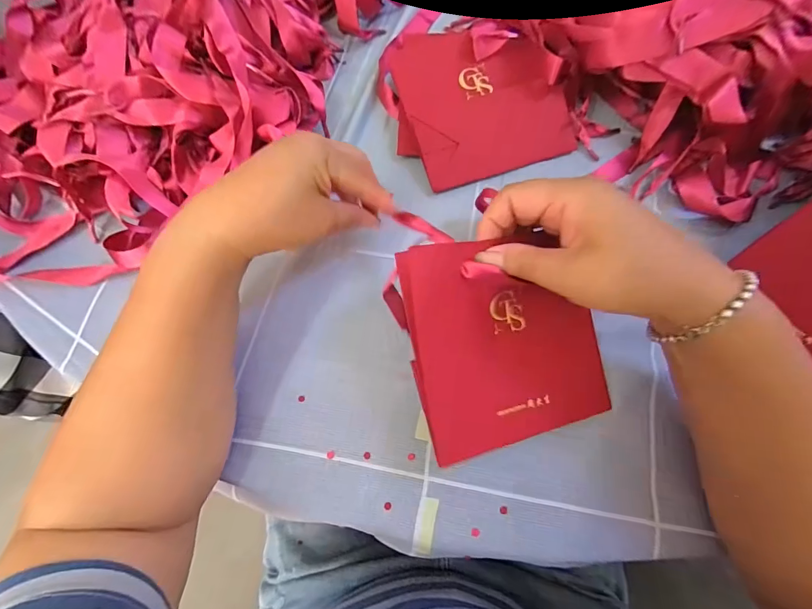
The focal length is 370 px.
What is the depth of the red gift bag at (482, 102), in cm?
34.2
